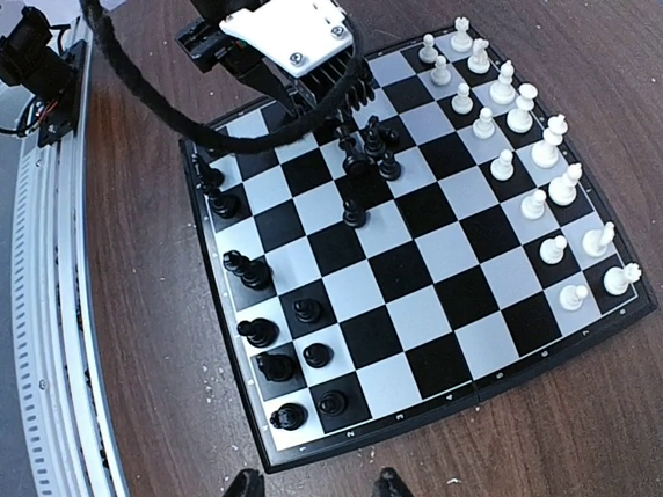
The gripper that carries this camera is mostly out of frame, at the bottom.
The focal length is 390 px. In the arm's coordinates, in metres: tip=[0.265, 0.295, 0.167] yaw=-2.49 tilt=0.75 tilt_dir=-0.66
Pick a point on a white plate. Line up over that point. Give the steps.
White plate: at (285, 23)
Spot straight below the gripper: (371, 433)
Offset right in the image ≈ -0.016 m
Offset up in the image ≈ 0.201 m
Image right, in the arm's axes = (cos(yaw), sin(yaw)) = (cos(-2.49), sin(-2.49)) = (-0.795, -0.606)
Image up, in the arm's axes = (-sin(yaw), cos(yaw)) = (0.606, -0.795)
Move = offset right × image right + offset up × image up = -0.016 × (-0.795, -0.606) + 0.201 × (0.606, -0.795) = (0.135, -0.150) m
Target = tip + move = (0.265, 0.295) + (0.135, -0.150) = (0.400, 0.145) m
Distance to move = √(0.135² + (-0.150)²) = 0.202 m
Already lined up (within 0.02 m)? 0.202 ≥ 0.02, so no
